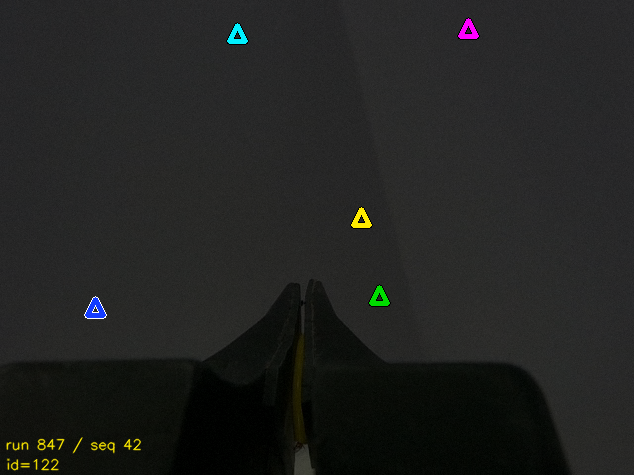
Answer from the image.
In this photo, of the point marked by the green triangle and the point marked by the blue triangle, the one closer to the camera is the point marked by the blue triangle.
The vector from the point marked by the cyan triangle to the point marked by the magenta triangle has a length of 293 millimetres.
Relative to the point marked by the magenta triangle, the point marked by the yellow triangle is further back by 245 millimetres.
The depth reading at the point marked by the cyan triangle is 518 millimetres.
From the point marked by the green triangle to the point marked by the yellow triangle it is 160 millimetres.
